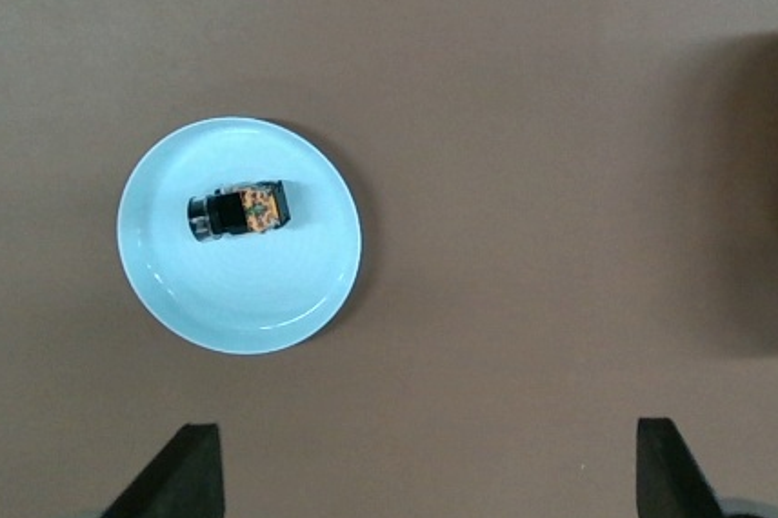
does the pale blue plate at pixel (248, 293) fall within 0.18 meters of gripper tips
No.
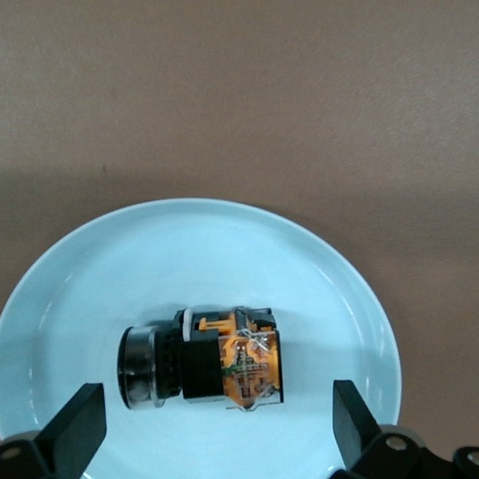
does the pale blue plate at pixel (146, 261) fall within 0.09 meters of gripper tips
Yes.
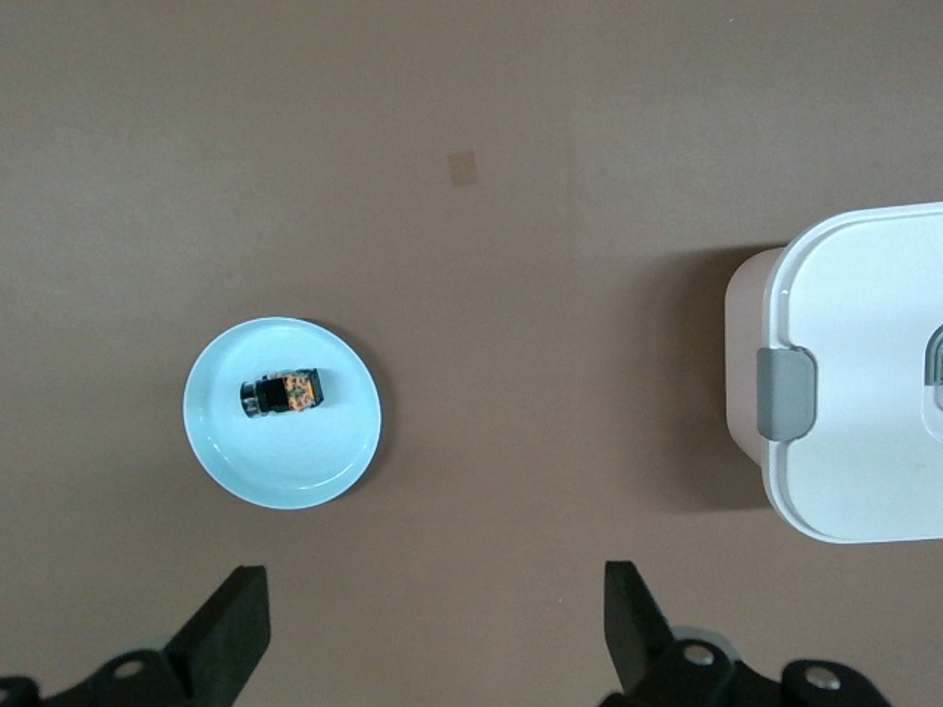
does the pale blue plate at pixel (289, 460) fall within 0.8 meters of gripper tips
Yes.
